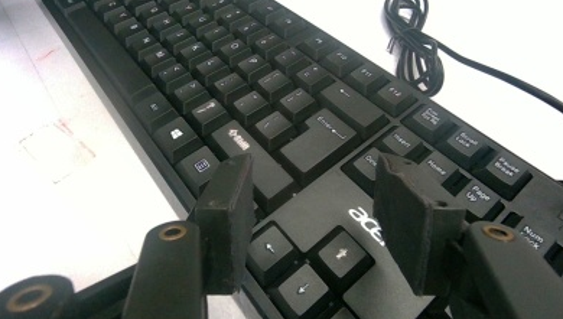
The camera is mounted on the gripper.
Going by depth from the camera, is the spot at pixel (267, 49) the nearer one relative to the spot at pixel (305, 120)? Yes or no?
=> no
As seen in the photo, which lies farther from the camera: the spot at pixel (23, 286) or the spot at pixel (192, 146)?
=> spot at pixel (192, 146)
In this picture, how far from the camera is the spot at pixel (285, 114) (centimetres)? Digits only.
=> 15.7
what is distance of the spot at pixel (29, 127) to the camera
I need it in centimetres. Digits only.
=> 18.2
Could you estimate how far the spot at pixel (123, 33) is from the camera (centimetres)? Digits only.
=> 20.1
